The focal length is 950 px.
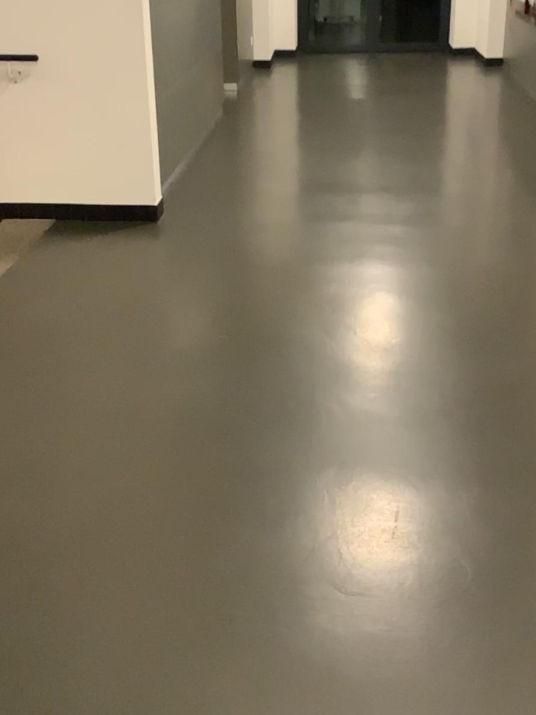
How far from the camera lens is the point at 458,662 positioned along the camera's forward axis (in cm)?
209

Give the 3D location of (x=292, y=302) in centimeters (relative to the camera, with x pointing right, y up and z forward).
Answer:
(10, 23, 398)

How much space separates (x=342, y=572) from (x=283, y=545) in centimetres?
18

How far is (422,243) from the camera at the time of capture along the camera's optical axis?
15.2 feet

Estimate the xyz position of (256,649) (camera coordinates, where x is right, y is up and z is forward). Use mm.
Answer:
(-25, -635, 2146)

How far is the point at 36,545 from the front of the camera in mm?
2497

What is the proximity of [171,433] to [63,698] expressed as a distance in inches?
43.4

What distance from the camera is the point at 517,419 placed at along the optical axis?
3.06m

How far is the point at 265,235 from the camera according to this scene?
4.80m

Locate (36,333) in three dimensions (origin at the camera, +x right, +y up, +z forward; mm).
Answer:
(-905, 92, 3729)

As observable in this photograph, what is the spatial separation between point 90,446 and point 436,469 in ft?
3.43

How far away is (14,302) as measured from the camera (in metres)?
4.04

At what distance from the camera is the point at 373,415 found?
310cm

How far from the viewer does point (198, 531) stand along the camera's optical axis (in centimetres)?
255

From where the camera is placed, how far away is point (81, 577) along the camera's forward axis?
2382 mm
